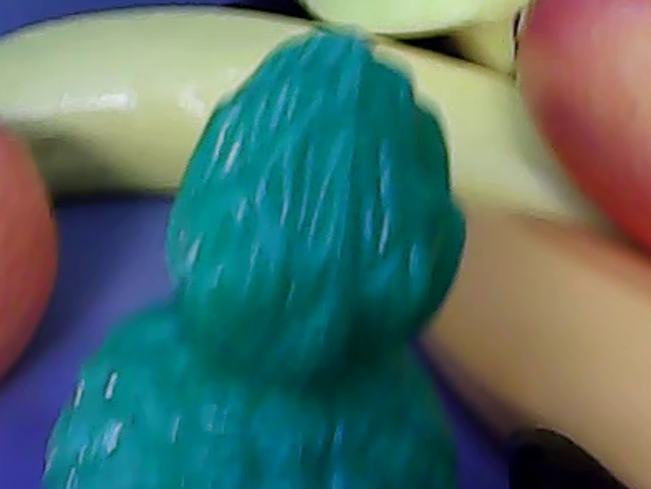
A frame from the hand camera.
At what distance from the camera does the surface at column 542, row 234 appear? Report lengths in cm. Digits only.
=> 15.2
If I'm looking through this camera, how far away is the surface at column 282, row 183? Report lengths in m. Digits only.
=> 0.091
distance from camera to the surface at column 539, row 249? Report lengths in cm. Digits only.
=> 15.0
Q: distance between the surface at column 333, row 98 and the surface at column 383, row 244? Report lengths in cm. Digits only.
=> 1.3
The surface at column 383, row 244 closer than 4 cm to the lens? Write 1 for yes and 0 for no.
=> 0
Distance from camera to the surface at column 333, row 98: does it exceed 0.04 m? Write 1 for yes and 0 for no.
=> 1
